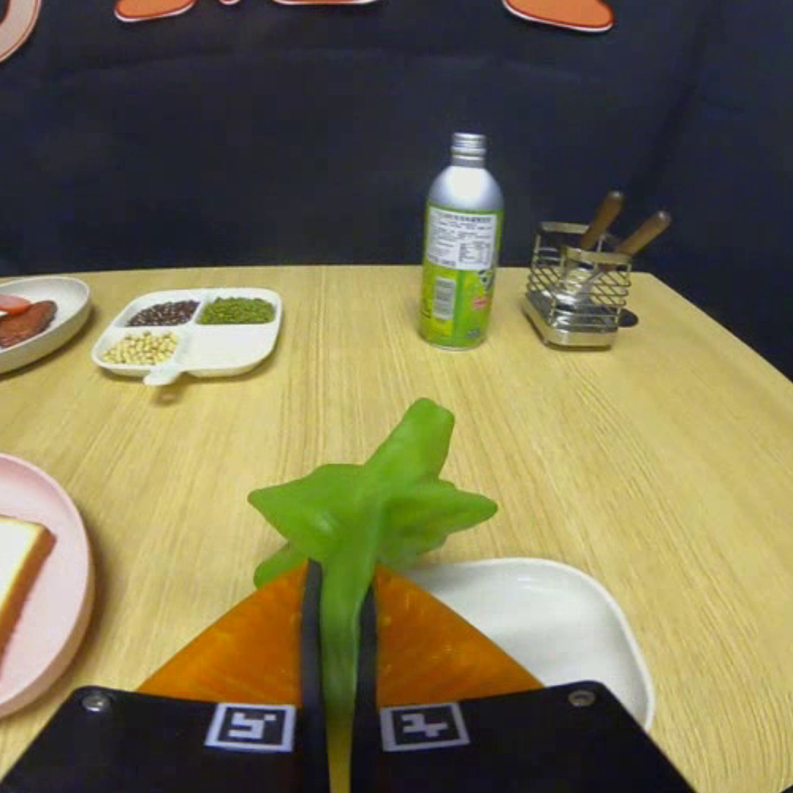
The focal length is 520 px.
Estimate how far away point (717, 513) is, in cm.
25.1
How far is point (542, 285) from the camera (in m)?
0.47
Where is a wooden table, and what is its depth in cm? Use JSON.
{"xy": [741, 478], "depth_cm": 27.7}
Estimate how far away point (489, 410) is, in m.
0.37
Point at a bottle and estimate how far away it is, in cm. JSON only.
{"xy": [462, 241], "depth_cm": 40.1}
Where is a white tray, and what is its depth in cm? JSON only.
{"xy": [565, 627], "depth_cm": 18.0}
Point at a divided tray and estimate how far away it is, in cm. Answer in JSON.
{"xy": [231, 353], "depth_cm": 42.8}
